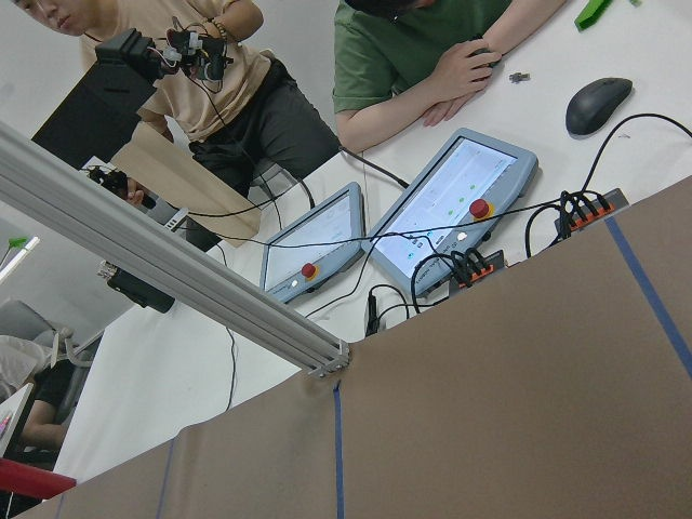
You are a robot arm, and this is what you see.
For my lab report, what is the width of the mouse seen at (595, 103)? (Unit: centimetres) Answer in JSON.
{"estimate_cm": 6.0}
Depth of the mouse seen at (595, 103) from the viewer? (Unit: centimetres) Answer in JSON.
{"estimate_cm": 75.4}
